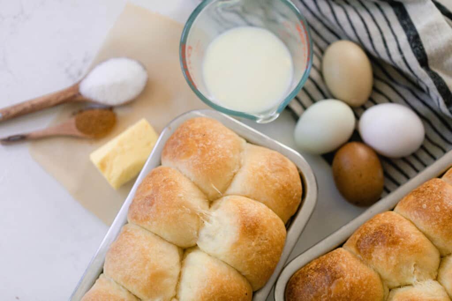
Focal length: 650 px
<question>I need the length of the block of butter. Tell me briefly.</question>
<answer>Looks like 0.062 m.</answer>
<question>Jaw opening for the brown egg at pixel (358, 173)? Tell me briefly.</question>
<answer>roughly 0.042 m</answer>
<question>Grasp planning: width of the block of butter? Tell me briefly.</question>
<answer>The block of butter: about 0.037 m.</answer>
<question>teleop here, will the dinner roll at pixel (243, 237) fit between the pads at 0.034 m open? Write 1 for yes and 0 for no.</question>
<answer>0</answer>
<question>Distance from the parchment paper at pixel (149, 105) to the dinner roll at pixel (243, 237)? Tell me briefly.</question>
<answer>Looks like 0.193 m.</answer>
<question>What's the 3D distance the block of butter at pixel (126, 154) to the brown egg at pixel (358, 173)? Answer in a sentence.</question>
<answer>I'd say 0.205 m.</answer>
